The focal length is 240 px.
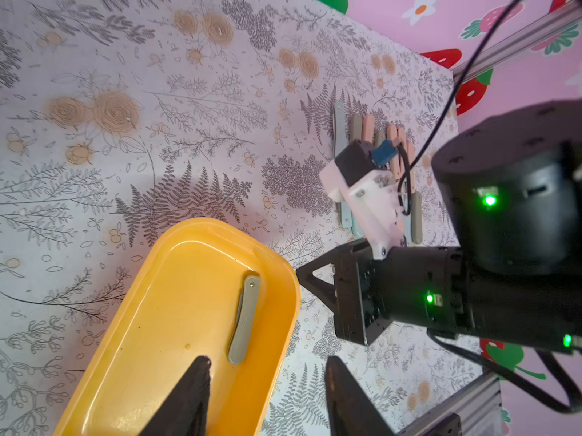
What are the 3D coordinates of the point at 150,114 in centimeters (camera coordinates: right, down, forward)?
(-15.9, -10.9, 26.8)

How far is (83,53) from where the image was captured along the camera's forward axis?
24.0 centimetres

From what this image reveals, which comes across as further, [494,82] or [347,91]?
[494,82]

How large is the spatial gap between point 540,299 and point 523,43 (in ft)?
2.42

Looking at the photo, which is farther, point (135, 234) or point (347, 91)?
point (347, 91)

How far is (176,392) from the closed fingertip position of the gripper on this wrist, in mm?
37

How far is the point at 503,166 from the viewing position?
0.11 metres

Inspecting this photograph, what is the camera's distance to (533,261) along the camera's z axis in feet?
0.39

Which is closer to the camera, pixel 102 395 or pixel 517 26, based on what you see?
pixel 102 395

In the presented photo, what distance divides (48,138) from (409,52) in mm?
657

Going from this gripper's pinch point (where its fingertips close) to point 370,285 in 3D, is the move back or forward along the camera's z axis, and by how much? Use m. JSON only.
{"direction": "forward", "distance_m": 0.099}

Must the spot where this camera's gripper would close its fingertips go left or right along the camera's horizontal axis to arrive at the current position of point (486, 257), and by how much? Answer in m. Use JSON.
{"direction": "right", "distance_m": 0.106}

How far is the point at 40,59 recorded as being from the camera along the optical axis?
8.67 inches

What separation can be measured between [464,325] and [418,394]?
0.43 metres

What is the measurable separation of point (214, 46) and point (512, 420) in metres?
0.98

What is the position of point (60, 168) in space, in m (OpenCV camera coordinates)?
(-0.221, -0.045, 0.219)

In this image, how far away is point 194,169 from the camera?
28.7cm

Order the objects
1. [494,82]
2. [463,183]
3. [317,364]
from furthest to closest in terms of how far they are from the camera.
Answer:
[494,82] → [317,364] → [463,183]

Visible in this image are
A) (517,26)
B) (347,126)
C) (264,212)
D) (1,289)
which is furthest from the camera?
(517,26)

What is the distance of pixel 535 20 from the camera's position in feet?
1.92

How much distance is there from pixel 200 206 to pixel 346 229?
0.24 metres

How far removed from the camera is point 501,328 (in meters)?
0.14

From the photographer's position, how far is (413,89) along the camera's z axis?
22.13 inches

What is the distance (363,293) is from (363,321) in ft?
0.06

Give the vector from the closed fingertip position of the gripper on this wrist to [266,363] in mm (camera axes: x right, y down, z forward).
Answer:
(-20, 98, 172)

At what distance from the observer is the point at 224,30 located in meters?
0.33

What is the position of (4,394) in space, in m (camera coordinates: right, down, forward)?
(-0.242, 0.140, 0.183)
